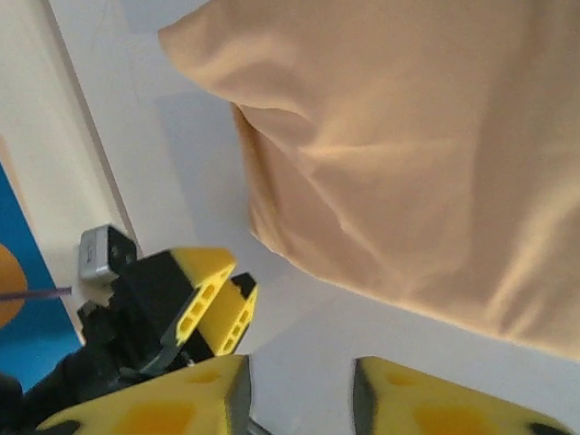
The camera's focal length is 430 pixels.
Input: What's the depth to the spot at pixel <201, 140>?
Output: roughly 41.3 cm
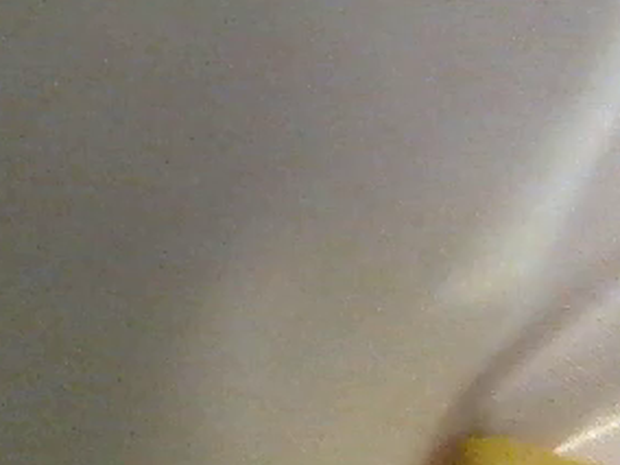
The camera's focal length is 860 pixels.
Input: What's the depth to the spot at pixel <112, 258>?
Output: roughly 8.0 cm
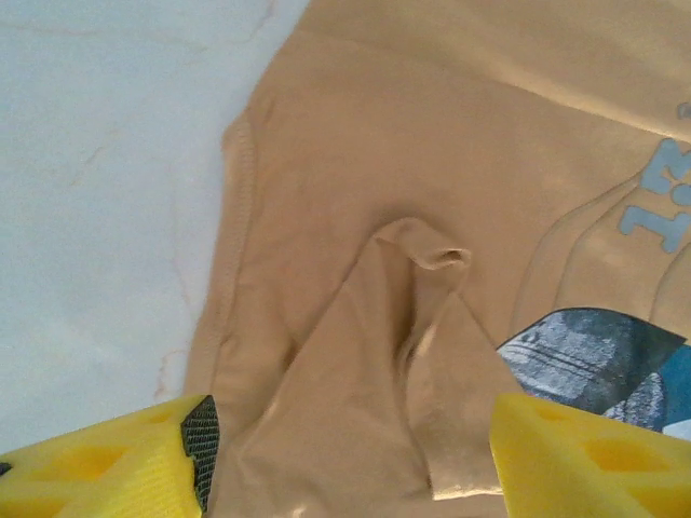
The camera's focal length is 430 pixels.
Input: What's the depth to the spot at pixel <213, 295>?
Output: roughly 20.4 cm
